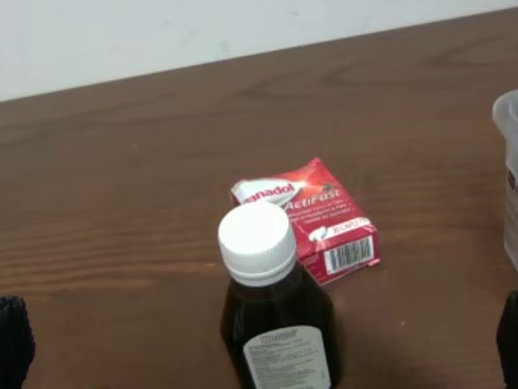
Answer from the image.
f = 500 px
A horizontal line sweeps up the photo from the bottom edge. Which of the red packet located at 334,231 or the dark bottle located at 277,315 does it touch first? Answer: The dark bottle
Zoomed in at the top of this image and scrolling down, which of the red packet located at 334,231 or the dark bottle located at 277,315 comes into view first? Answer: The red packet
